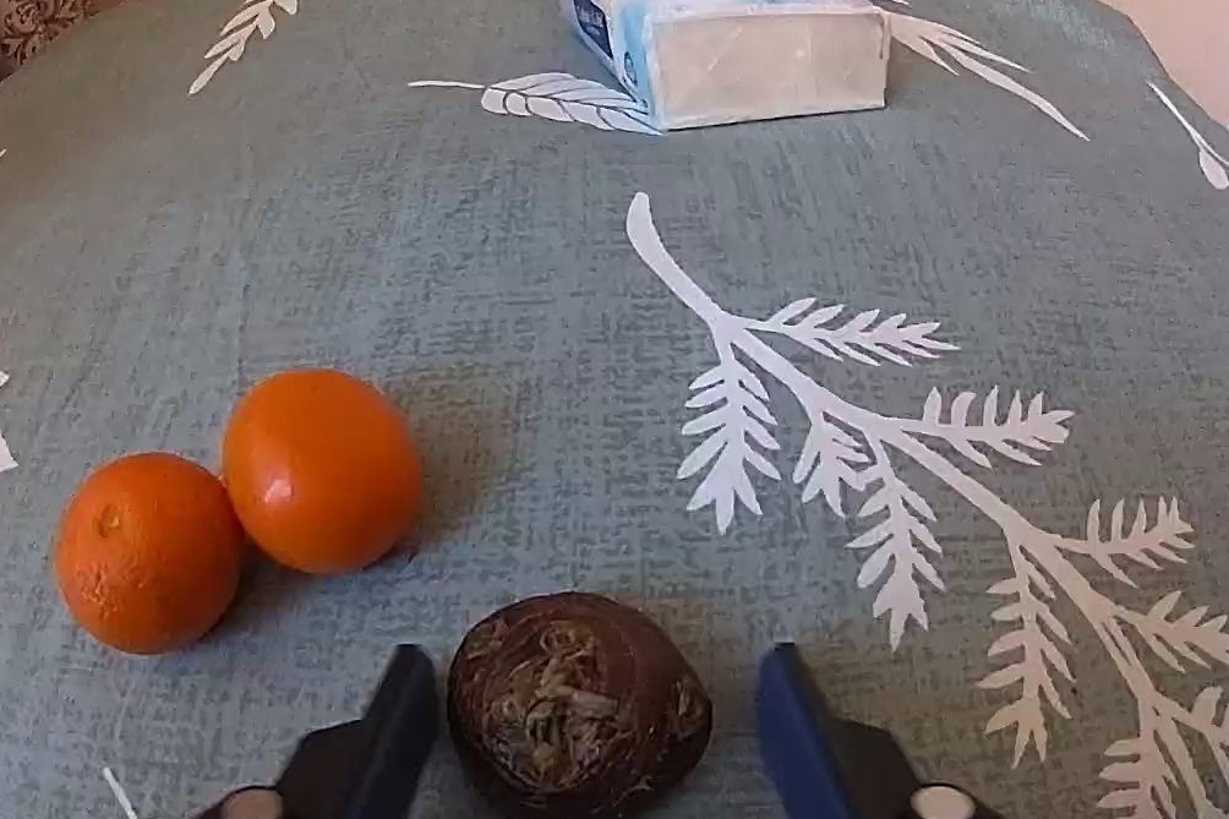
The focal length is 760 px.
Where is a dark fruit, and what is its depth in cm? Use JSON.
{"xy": [582, 713], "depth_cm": 10.2}
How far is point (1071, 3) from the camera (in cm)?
30.4
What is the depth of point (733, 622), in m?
0.131
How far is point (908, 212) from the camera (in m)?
0.199
